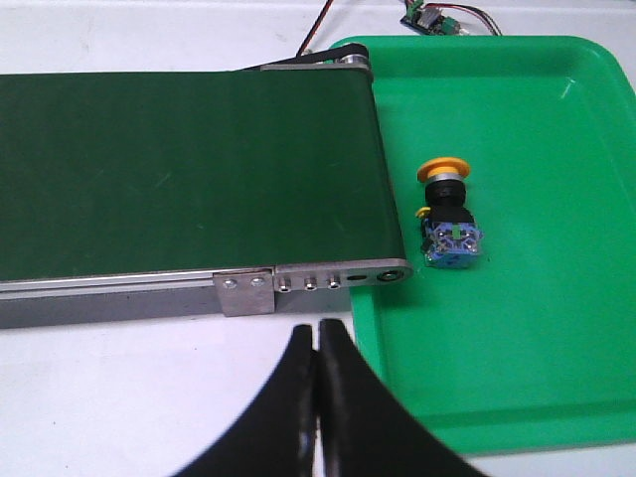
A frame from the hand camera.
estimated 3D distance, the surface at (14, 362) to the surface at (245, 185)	0.184m
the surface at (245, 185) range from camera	0.295m
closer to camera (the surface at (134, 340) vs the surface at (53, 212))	The surface at (53, 212)
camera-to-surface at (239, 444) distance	0.067m
